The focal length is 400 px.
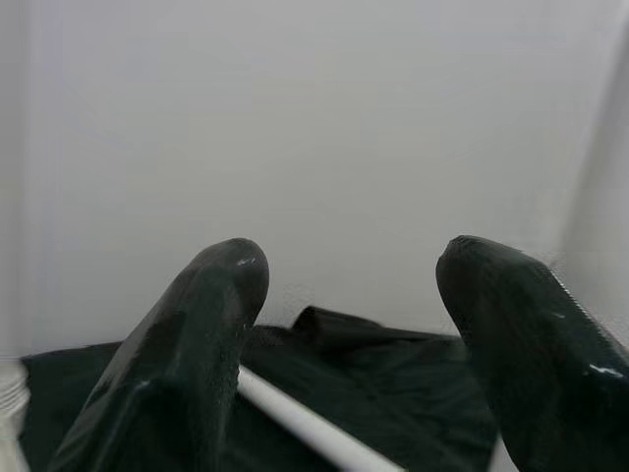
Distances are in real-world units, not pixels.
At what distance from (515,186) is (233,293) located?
0.884 m

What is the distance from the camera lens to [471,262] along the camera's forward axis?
8.4cm

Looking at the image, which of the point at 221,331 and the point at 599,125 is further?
the point at 599,125

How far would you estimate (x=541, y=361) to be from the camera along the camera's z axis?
0.203ft

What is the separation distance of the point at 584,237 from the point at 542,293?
993mm

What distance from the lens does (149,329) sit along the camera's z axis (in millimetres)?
62

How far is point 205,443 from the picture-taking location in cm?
6.2

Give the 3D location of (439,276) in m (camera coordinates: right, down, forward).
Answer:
(0.030, 0.010, 0.100)

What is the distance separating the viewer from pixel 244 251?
0.293ft

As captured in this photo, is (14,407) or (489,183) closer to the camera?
(14,407)

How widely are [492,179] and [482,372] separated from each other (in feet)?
2.682

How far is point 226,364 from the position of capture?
68 millimetres

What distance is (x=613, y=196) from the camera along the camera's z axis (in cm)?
84.8

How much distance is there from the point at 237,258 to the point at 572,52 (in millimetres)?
988

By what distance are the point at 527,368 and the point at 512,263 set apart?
0.067 ft

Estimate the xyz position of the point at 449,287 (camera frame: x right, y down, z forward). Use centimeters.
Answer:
(3.0, 1.2, 9.3)

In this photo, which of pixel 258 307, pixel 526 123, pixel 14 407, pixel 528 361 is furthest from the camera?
pixel 526 123

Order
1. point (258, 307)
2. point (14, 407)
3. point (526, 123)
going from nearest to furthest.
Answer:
point (258, 307)
point (14, 407)
point (526, 123)

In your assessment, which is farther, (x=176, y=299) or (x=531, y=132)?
(x=531, y=132)

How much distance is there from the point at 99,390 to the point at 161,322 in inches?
0.50

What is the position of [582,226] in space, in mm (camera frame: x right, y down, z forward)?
(593, -20, 894)

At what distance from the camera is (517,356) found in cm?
6.6

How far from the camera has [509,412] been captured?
6.7cm
